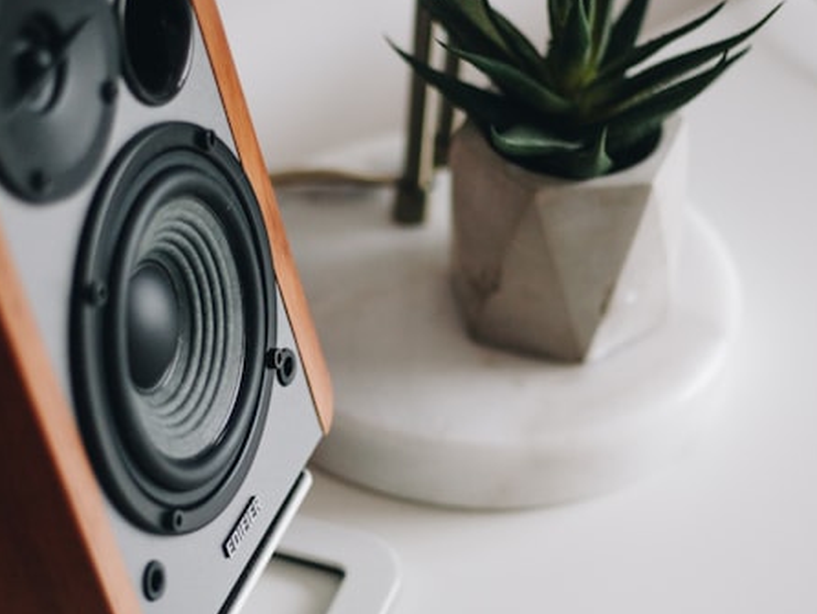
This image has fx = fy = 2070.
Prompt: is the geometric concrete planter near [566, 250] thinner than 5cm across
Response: no

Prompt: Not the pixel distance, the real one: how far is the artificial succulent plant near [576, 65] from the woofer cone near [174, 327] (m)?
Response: Measured in 3D, the distance from the artificial succulent plant near [576, 65] to the woofer cone near [174, 327] is 0.194m.

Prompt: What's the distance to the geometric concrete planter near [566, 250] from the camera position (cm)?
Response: Looking through the camera, the geometric concrete planter near [566, 250] is about 73.2cm away.

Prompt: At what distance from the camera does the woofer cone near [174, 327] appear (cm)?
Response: The woofer cone near [174, 327] has a depth from the camera of 60.9cm.

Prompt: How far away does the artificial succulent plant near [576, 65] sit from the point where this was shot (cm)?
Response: The depth of the artificial succulent plant near [576, 65] is 72.1cm.

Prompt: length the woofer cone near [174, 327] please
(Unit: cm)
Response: From one end to the other, the woofer cone near [174, 327] is roughly 11.9cm.

